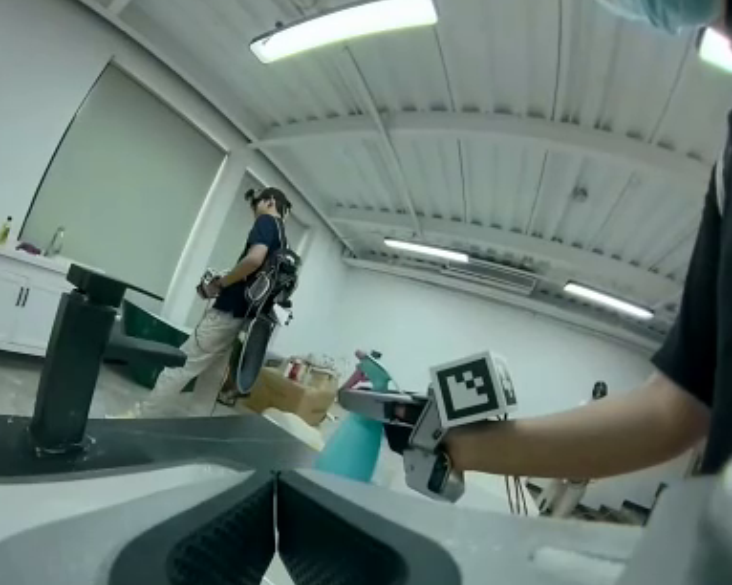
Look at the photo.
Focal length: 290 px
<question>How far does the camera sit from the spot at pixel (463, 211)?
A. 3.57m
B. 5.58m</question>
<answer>A. 3.57m</answer>
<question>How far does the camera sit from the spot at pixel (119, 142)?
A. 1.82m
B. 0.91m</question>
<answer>A. 1.82m</answer>
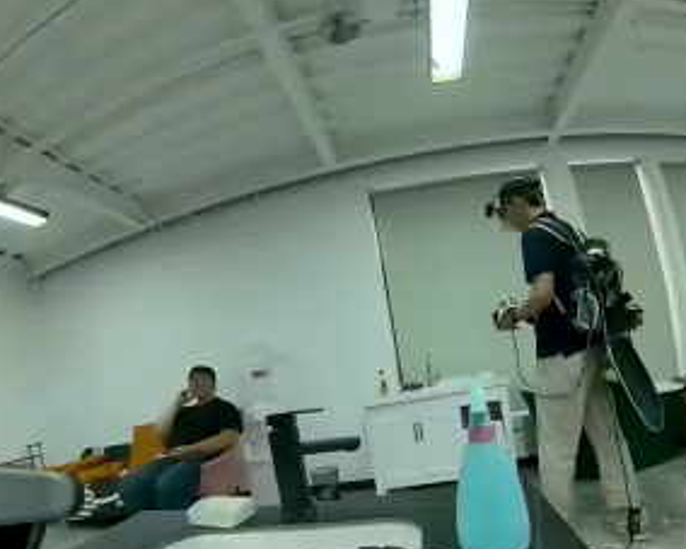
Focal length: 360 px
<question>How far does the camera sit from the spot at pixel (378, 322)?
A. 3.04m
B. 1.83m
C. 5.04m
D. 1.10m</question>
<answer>A. 3.04m</answer>
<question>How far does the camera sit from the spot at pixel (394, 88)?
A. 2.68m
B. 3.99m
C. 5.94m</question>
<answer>A. 2.68m</answer>
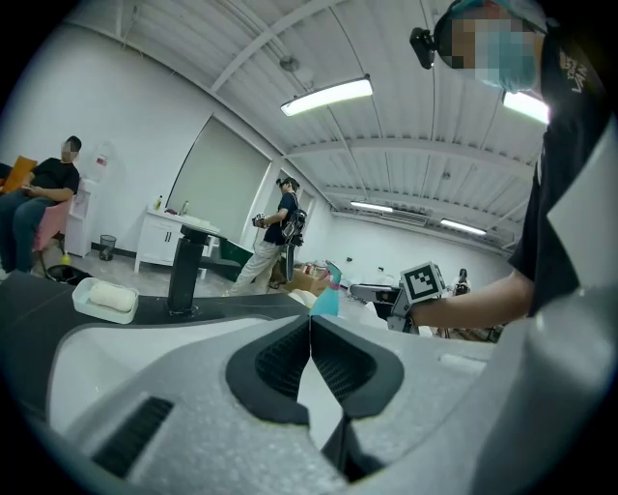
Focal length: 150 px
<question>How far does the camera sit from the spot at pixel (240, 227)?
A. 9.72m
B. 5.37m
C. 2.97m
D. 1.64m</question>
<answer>C. 2.97m</answer>
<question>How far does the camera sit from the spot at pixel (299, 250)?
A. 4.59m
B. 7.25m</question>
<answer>A. 4.59m</answer>
